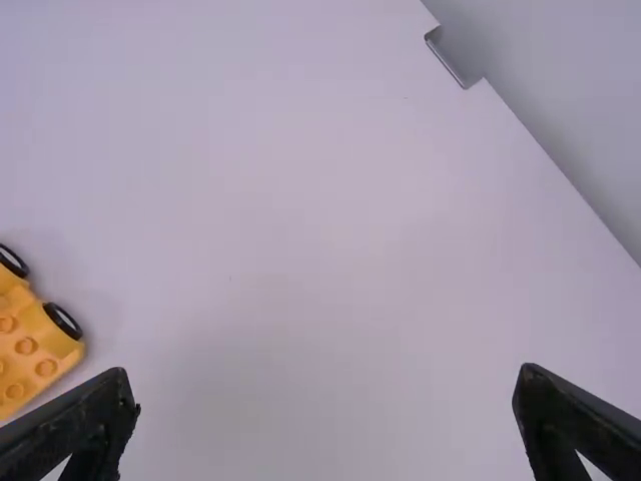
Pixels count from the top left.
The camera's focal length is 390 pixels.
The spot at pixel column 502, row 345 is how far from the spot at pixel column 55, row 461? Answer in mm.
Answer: About 314 millimeters
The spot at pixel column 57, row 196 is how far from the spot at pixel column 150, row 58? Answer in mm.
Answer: About 121 millimeters
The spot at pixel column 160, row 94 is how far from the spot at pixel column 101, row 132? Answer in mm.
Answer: About 50 millimeters
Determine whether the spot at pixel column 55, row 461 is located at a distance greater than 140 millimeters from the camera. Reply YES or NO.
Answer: NO
